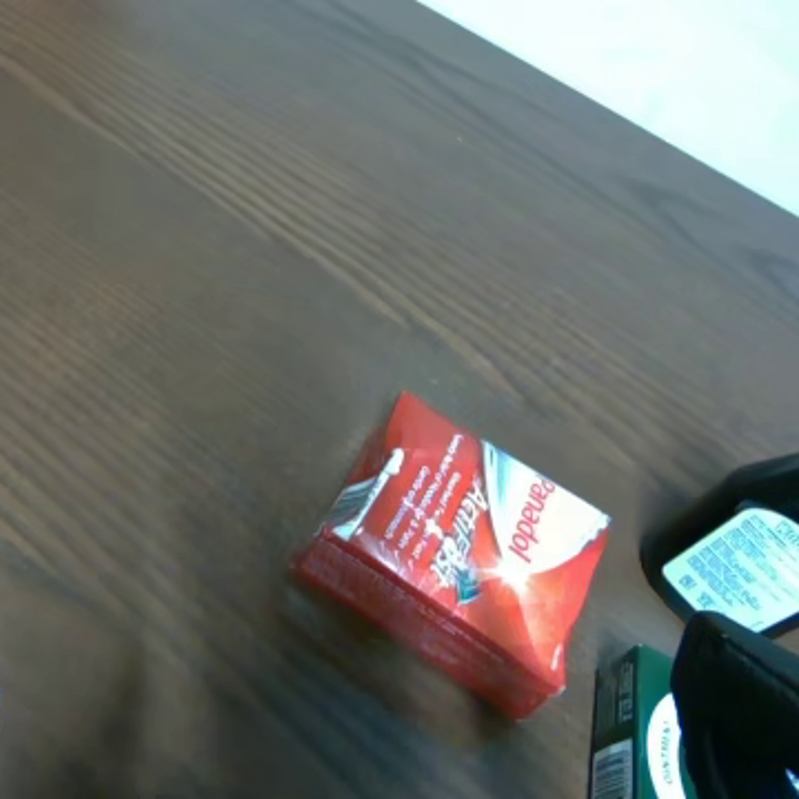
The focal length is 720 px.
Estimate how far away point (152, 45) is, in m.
0.412
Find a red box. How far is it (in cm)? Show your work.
Pixel: (456, 547)
Edge pixels: (347, 483), (571, 623)
Apparent size = √((571 − 347)² + (623 − 483)²) = 264 px
Actual size ≈ 8.0 cm
Distance from the camera = focal length × actual size ÷ apparent size = 720 × 8.0 ÷ 264 = 21.8 cm
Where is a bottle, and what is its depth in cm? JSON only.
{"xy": [777, 551], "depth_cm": 23.1}
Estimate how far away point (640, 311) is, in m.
0.388
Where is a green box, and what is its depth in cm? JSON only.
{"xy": [638, 757], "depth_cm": 20.4}
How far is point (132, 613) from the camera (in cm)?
21.3
